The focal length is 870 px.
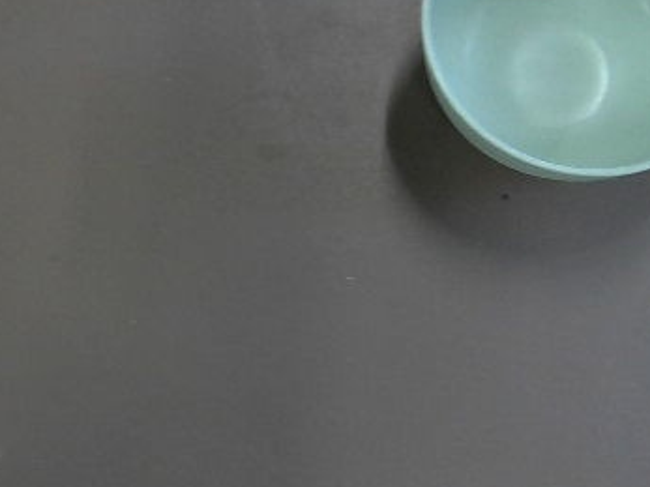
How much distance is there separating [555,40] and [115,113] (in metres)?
0.21

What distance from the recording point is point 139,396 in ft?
1.26

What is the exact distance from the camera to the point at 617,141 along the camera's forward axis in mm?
396

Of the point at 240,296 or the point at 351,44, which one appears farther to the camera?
the point at 351,44

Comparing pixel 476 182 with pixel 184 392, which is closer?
pixel 184 392

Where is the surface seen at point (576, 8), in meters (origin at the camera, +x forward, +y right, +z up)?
(0.416, 0.114, 0.107)

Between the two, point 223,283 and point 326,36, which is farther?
point 326,36

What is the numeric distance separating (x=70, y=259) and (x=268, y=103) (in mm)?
120

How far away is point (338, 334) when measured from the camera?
395 mm

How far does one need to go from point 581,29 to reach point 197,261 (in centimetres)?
20.6

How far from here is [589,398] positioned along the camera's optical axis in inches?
15.50

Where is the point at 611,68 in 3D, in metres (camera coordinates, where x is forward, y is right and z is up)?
(0.412, 0.129, 0.079)

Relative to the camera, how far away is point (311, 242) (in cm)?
40.4

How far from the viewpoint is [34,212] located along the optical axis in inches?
15.78

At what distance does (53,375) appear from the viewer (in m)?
0.39

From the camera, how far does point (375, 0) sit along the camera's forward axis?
1.413ft

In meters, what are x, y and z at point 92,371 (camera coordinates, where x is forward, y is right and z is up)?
(0.386, -0.106, -0.059)

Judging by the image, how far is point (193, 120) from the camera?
0.41 meters

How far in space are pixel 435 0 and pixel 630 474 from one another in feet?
0.72

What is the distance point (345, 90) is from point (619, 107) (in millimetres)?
122

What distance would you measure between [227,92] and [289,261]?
88 mm
